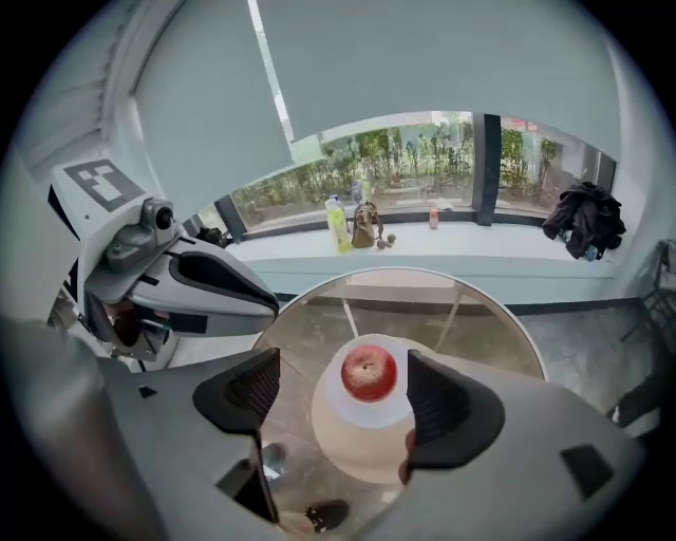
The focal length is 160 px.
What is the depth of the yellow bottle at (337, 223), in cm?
71.7
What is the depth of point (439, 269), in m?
0.60
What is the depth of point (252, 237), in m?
1.28
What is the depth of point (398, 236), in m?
0.74
